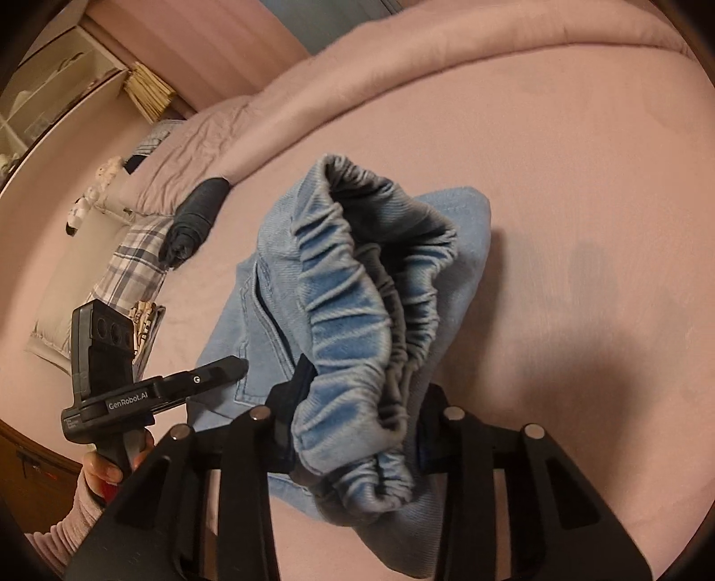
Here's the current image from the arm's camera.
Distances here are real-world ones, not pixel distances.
dist point 474,113 to point 313,294: 292 mm
distant one of point 461,436, point 580,407: point 580,407
nearer to lens (point 278,187 / point 282,159): point 278,187
which farther point 318,525 or point 474,113: point 474,113
point 313,294 camera distance: 83 mm
point 278,187 to point 580,407 dist: 485 mm
